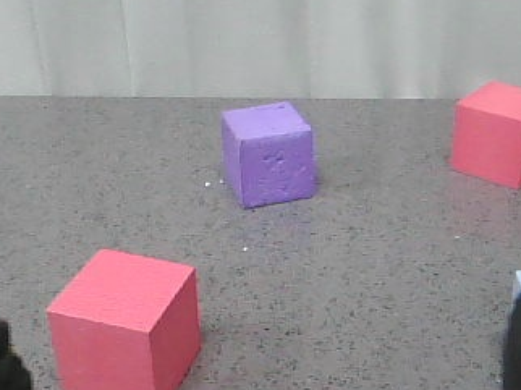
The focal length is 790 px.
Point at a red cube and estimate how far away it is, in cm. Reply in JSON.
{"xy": [125, 317], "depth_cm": 40.6}
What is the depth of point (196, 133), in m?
0.737
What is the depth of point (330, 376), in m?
0.454
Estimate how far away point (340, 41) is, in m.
0.776
